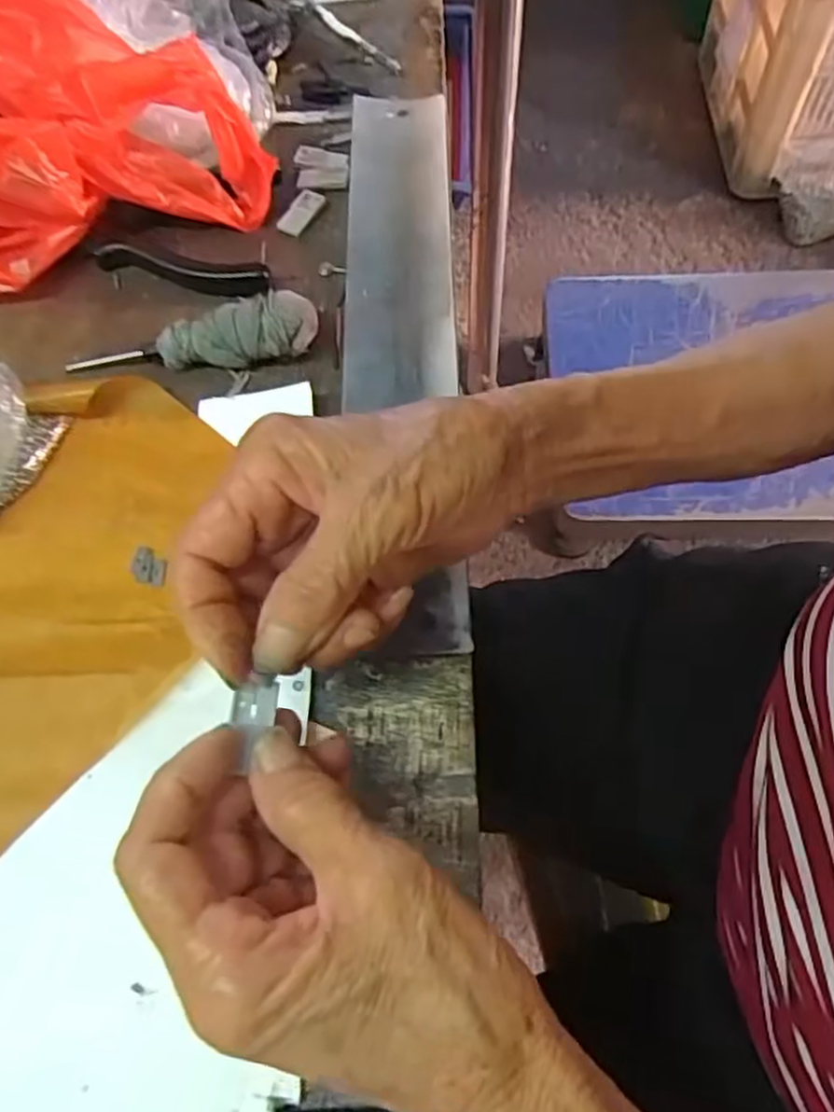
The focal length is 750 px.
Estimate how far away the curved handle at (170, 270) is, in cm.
38.0
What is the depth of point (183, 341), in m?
0.339
